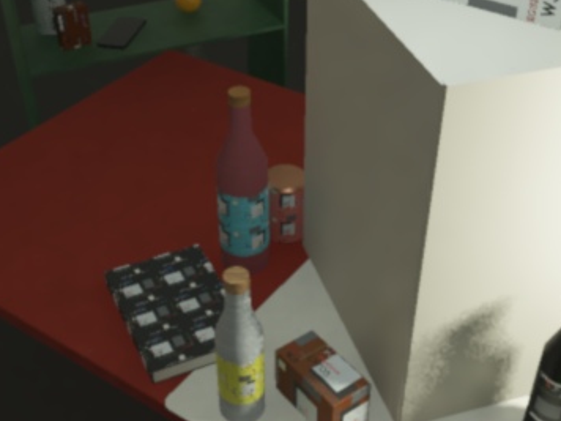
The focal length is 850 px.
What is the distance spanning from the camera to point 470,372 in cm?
105.4

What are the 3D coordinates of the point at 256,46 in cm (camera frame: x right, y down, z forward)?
(-6.3, -41.9, 219.9)

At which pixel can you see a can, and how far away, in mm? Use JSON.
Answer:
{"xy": [286, 204], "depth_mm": 1322}

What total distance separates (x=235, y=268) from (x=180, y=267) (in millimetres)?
333

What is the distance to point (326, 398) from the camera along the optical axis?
1.026 m

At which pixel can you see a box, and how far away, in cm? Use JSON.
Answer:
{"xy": [322, 387], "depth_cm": 104.0}

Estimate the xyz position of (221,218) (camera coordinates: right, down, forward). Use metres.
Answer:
(-0.088, 0.012, 1.270)

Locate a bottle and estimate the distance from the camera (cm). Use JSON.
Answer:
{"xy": [240, 352], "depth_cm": 100.3}

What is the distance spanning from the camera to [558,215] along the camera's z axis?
36.61 inches

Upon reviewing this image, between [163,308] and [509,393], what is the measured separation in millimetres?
492

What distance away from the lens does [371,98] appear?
3.156 ft

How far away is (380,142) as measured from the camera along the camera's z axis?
3.143 feet

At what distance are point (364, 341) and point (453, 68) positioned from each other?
46.1 centimetres

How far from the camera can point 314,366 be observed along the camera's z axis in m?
1.066

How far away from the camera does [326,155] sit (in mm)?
1159

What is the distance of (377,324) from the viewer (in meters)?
1.082
